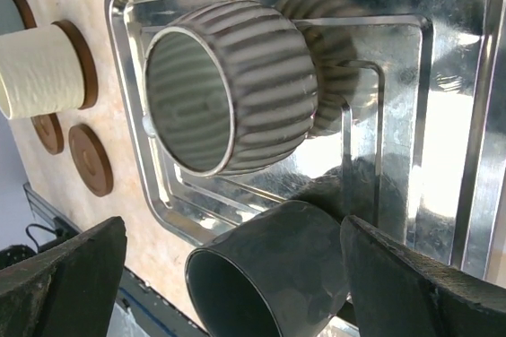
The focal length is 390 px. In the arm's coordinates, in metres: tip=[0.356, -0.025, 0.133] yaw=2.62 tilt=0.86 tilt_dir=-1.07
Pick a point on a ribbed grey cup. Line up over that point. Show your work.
Ribbed grey cup: at (231, 76)
Going straight down, the gripper lands at: (379, 142)
Gap right in the picture: about -0.043 m
Gap up in the picture: about 0.043 m
Picture right, in the arm's axes = (cos(yaw), sin(yaw)) = (cos(2.62), sin(2.62)) = (-0.867, 0.498)
Picture up, in the arm's axes = (-sin(yaw), cos(yaw)) = (-0.498, -0.867)
Move = gap right * picture right + gap up * picture up = -0.043 * (-0.867, 0.498) + 0.043 * (-0.498, -0.867) = (0.016, -0.059) m
Goal = tip + move = (0.356, -0.025) + (0.016, -0.059) = (0.372, -0.084) m
Distance to move = sqrt(0.016^2 + (-0.059)^2) = 0.061 m
Lined up before the move (within 0.02 m)? 0.061 >= 0.02, so no
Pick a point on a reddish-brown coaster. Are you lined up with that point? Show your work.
Reddish-brown coaster: at (65, 24)
Going straight down, the gripper lands at: (379, 142)
Gap right in the picture: about -0.399 m
Gap up in the picture: about 0.036 m
Picture right, in the arm's axes = (cos(yaw), sin(yaw)) = (cos(2.62), sin(2.62)) = (-0.867, 0.498)
Picture up, in the arm's axes = (-sin(yaw), cos(yaw)) = (-0.498, -0.867)
Move = gap right * picture right + gap up * picture up = -0.399 * (-0.867, 0.498) + 0.036 * (-0.498, -0.867) = (0.328, -0.230) m
Goal = tip + move = (0.356, -0.025) + (0.328, -0.230) = (0.684, -0.255) m
Distance to move = sqrt(0.328^2 + (-0.230)^2) = 0.401 m
Lined up (within 0.02 m)? 0.401 >= 0.02, so no
